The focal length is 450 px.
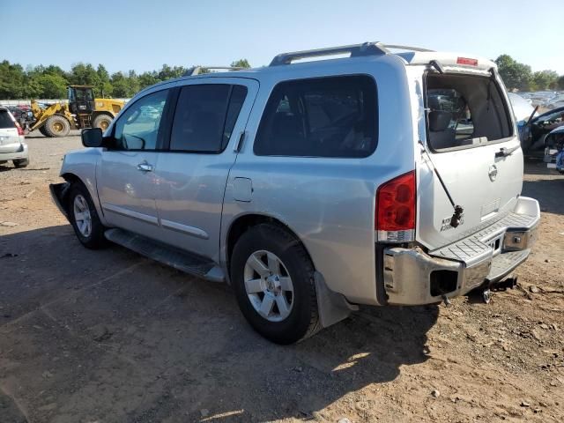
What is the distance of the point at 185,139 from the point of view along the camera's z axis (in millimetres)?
3773

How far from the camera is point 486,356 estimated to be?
3.02 meters

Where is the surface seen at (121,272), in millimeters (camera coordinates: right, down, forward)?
(-1665, 634, 4645)

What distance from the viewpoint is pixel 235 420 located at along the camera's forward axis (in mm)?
2482

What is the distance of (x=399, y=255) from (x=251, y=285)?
1.21m

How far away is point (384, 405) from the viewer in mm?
2562

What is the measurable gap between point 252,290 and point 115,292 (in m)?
1.65

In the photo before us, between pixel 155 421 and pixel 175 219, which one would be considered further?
pixel 175 219

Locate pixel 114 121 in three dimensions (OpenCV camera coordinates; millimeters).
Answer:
(-1759, -947, 4703)

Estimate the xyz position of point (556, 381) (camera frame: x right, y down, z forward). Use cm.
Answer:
(168, 104, 274)

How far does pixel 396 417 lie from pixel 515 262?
4.65 ft

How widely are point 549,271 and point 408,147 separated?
113 inches

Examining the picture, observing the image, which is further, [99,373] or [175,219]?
[175,219]

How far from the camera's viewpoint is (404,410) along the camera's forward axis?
8.27 feet

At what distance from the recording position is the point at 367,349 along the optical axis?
313 cm

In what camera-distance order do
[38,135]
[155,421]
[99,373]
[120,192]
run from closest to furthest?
[155,421]
[99,373]
[120,192]
[38,135]

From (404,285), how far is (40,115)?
25.0 metres

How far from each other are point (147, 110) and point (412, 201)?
2897 mm

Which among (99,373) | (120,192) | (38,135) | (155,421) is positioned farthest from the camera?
(38,135)

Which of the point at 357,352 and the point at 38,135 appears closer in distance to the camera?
the point at 357,352

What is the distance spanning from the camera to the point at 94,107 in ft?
79.2

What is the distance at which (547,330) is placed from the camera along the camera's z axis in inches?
130

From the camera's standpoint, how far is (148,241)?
4441 millimetres
